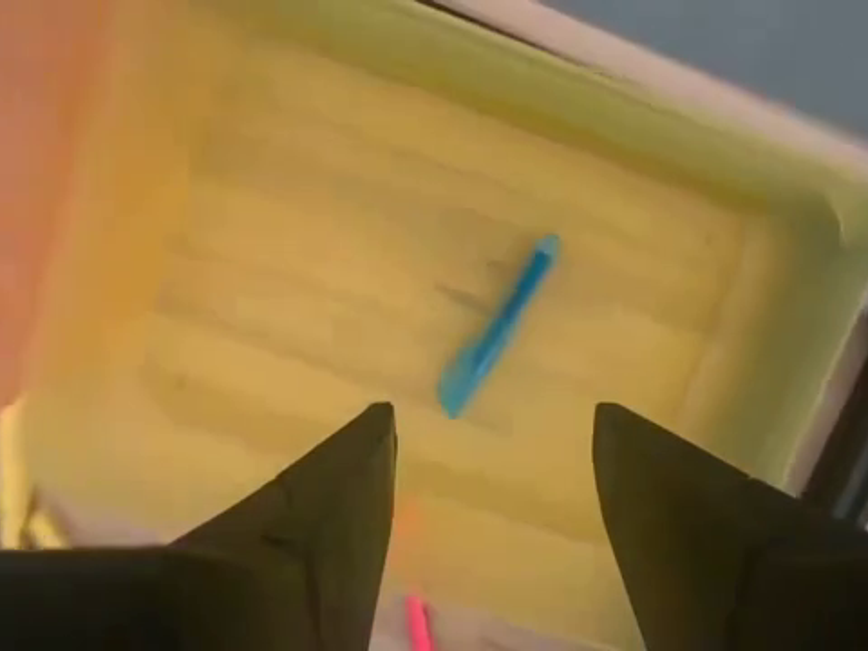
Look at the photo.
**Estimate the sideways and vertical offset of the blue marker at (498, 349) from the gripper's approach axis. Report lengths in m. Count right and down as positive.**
0.014, 0.043

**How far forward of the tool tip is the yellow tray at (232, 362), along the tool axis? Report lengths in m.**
0.139

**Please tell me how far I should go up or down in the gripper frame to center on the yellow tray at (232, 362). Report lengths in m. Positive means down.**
0.048

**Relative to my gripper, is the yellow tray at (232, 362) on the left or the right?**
left

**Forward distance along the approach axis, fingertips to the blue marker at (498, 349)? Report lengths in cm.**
14.2

